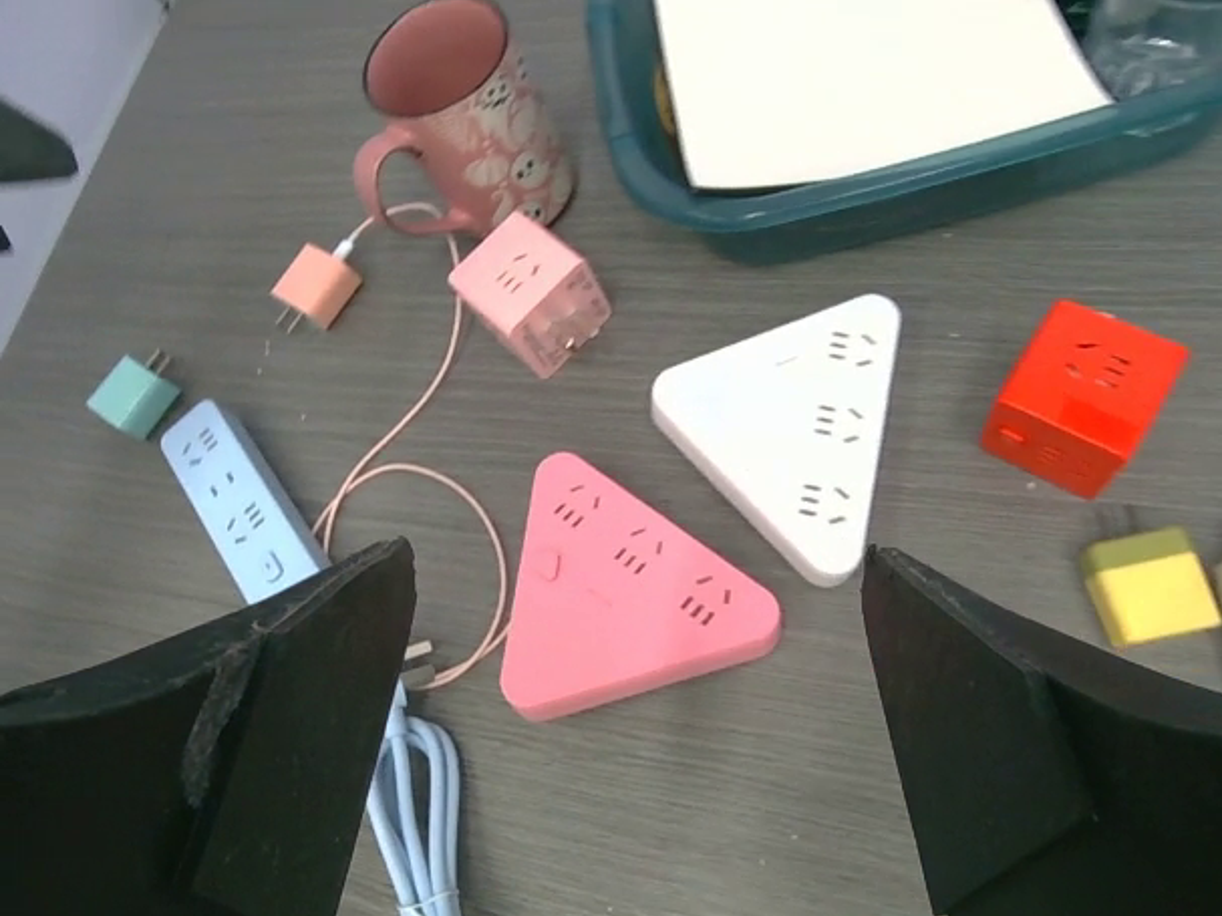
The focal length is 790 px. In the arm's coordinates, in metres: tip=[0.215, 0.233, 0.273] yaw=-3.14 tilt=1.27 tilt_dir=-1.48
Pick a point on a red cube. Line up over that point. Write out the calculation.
Red cube: at (1084, 393)
Going straight down, the gripper lands at: (786, 707)
Error right in the image ≈ 0.141 m
Error up in the image ≈ 0.121 m
Image right, in the arm's axes = (cos(yaw), sin(yaw)) = (cos(-3.14), sin(-3.14)) = (-1.000, -0.002)
Image up, in the arm's axes = (-sin(yaw), cos(yaw)) = (0.002, -1.000)
Move = error right × image right + error up × image up = 0.141 × (-1.000, -0.002) + 0.121 × (0.002, -1.000) = (-0.141, -0.121) m
Goal = tip + move = (0.215, 0.233) + (-0.141, -0.121) = (0.074, 0.112) m
Distance to move = √((-0.141)² + (-0.121)²) = 0.186 m
Lined up already (within 0.02 m)? 0.186 ≥ 0.02, so no
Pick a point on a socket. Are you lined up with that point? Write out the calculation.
Socket: at (629, 611)
Going straight down, the gripper lands at: (786, 707)
Error right in the image ≈ -0.067 m
Error up in the image ≈ 0.041 m
Image right, in the arm's axes = (cos(yaw), sin(yaw)) = (cos(-3.14), sin(-3.14)) = (-1.000, -0.002)
Image up, in the arm's axes = (-sin(yaw), cos(yaw)) = (0.002, -1.000)
Move = error right × image right + error up × image up = -0.067 × (-1.000, -0.002) + 0.041 × (0.002, -1.000) = (0.067, -0.041) m
Goal = tip + move = (0.215, 0.233) + (0.067, -0.041) = (0.282, 0.192) m
Distance to move = √(0.067² + (-0.041)²) = 0.079 m
Lined up (within 0.02 m)? 0.079 ≥ 0.02, so no
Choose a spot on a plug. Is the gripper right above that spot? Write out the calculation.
Plug: at (315, 288)
Going straight down, the gripper lands at: (786, 707)
Error right in the image ≈ -0.282 m
Error up in the image ≈ 0.262 m
Image right, in the arm's axes = (cos(yaw), sin(yaw)) = (cos(-3.14), sin(-3.14)) = (-1.000, -0.002)
Image up, in the arm's axes = (-sin(yaw), cos(yaw)) = (0.002, -1.000)
Move = error right × image right + error up × image up = -0.282 × (-1.000, -0.002) + 0.262 × (0.002, -1.000) = (0.283, -0.261) m
Goal = tip + move = (0.215, 0.233) + (0.283, -0.261) = (0.498, -0.028) m
Distance to move = √(0.283² + (-0.261)²) = 0.385 m
Lined up (within 0.02 m)? 0.385 ≥ 0.02, so no
